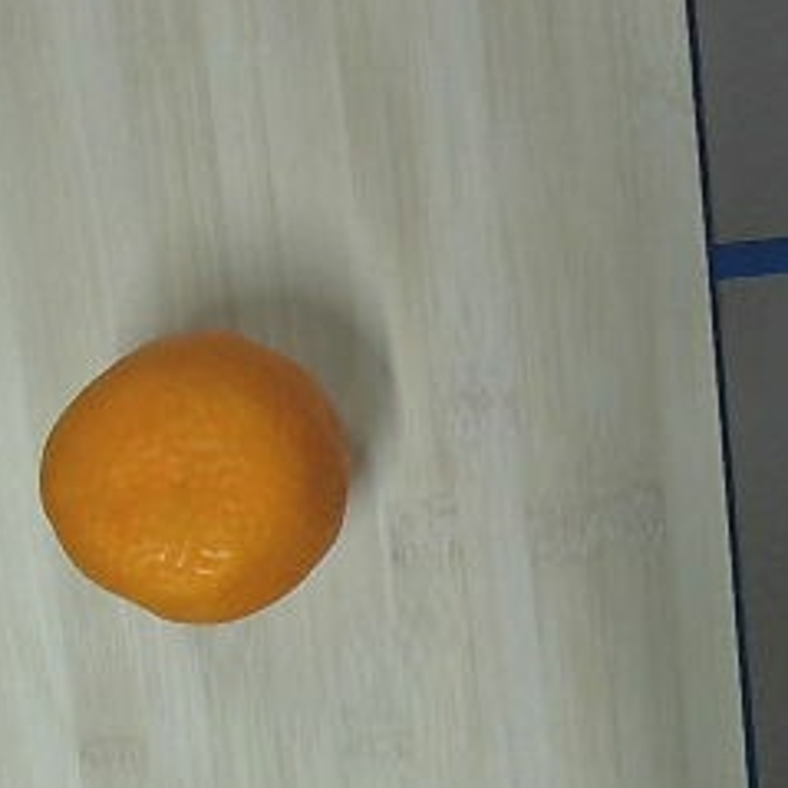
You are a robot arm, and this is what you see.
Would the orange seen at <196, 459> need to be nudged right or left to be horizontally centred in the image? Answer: right
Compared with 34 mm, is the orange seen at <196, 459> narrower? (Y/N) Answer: N
